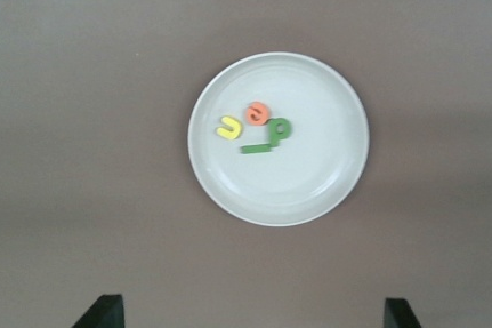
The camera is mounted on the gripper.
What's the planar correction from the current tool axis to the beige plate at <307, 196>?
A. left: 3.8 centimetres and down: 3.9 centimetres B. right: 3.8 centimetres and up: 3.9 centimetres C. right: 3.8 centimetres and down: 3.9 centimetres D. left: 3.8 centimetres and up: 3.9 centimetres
C
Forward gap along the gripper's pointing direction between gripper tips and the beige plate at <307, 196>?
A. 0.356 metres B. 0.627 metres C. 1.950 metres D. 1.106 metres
A
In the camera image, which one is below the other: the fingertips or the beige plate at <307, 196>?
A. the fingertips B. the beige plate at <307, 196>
A
